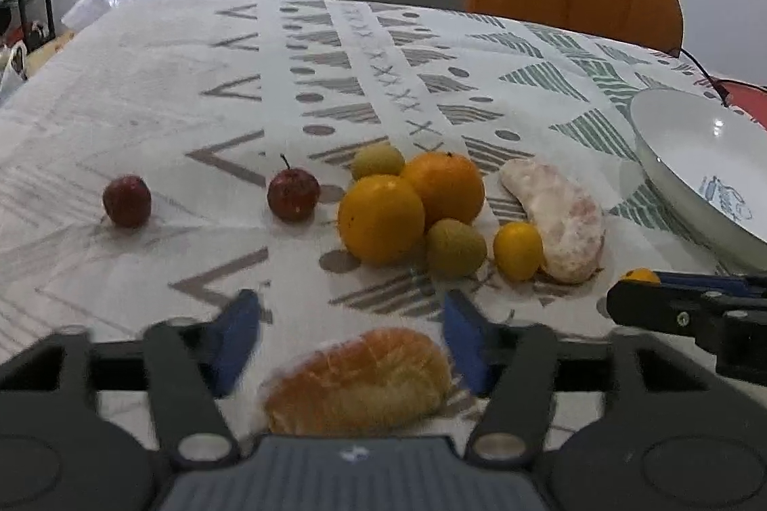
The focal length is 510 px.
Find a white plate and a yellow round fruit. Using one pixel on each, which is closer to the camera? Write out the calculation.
White plate: at (743, 191), depth ~ 30.7 cm
Yellow round fruit: at (382, 215), depth ~ 20.8 cm
Comparison: 20.8 < 30.7
Answer: yellow round fruit
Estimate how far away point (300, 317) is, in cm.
19.4
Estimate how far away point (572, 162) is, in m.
0.31
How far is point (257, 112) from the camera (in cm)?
30.6
